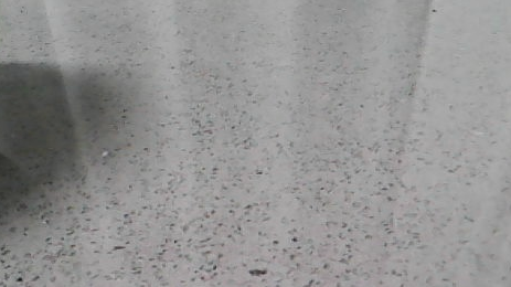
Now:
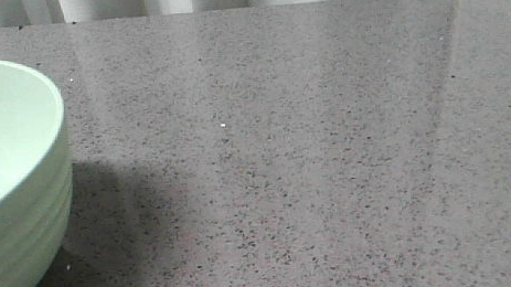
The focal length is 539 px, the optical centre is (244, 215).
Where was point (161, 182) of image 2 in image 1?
[112, 80]
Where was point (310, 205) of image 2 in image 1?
[277, 103]
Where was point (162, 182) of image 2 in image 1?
[113, 80]
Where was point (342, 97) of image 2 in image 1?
[318, 22]
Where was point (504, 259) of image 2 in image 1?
[491, 148]
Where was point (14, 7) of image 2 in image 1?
out of view
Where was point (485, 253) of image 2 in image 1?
[469, 143]
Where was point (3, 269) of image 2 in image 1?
out of view
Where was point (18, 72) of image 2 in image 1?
out of view
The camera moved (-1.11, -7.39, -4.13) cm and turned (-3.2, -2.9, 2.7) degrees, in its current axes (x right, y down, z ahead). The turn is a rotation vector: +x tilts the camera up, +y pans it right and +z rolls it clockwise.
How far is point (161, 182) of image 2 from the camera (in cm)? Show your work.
In image 1: (112, 80)
Lens distortion: small
With the camera's turn undone = (112, 80) rotated by (3.2, 2.9, -2.7) degrees = (132, 55)
Parallax in y = 55 - 182 = -127 px
Pixels from centre = 55 - 215 = -160 px
Depth = (focal length × move down - pixels from centre × move ahead) / parallax = (539 × (-7.39) - (-160) × (-4.13)) / (-127) = (-3983.21 - 660.8) / (-127) = -4644.01 / (-127) = 36.6 cm
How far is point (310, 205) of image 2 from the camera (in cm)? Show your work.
In image 1: (277, 103)
Lens distortion: small
With the camera's turn undone = (277, 103) rotated by (3.2, 2.9, -2.7) degrees = (299, 69)
Parallax in y = 69 - 205 = -136 px
Pixels from centre = 69 - 215 = -146 px
Depth = (focal length × move down - pixels from centre × move ahead) / parallax = (539 × (-7.39) - (-146) × (-4.13)) / (-136) = (-3983.21 - 602.98) / (-136) = -4586.19 / (-136) = 33.7 cm
